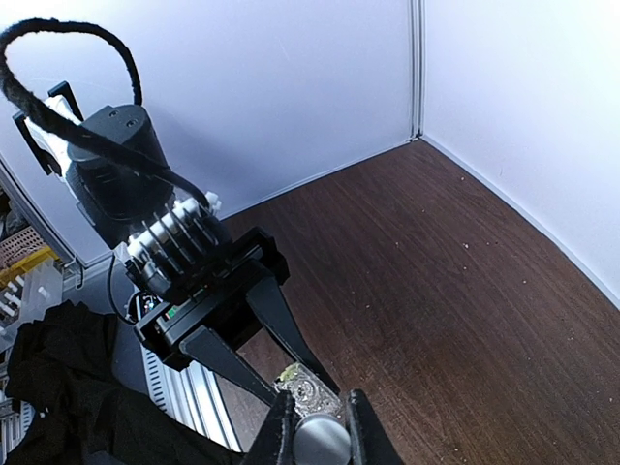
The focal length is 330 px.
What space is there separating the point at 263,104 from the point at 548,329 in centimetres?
72.6

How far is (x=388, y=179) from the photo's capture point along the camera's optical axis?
0.77 metres

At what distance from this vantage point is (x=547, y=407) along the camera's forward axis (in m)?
0.37

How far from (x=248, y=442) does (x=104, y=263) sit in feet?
1.85

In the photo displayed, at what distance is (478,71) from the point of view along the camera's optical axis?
61.6cm

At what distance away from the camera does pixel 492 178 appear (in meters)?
0.72

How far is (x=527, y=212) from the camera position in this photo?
2.093 feet

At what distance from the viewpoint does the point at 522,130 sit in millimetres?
576

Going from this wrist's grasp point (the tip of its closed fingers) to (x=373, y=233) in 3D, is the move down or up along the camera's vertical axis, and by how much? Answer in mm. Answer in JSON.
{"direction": "up", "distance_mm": 48}

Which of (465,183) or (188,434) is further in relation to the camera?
(465,183)

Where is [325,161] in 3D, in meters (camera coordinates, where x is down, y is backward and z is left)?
(-0.183, -0.859, -0.028)

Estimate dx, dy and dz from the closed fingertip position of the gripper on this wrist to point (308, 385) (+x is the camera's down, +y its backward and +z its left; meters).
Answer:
(0.020, -0.055, 0.005)

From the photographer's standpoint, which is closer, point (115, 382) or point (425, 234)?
point (115, 382)

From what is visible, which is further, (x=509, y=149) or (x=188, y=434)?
(x=509, y=149)

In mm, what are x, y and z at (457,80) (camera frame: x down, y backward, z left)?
(-362, -687, -346)

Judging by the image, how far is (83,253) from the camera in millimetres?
683

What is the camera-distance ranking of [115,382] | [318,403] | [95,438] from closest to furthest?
1. [318,403]
2. [95,438]
3. [115,382]

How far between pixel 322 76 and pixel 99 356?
30.02 inches

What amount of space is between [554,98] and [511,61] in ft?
0.40

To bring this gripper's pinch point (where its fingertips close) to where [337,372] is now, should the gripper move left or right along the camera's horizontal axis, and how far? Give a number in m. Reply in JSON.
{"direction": "right", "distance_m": 0.034}

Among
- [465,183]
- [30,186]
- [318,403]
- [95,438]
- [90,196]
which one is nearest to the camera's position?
[318,403]

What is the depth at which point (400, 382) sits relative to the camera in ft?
1.49

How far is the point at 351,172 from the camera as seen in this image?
0.81 metres

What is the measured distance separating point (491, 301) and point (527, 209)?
27.6 centimetres

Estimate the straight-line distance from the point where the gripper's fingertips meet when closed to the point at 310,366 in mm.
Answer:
74

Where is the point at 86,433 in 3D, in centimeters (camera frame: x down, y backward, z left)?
(32.7, -36.9, 36.7)

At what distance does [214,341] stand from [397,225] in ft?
1.84
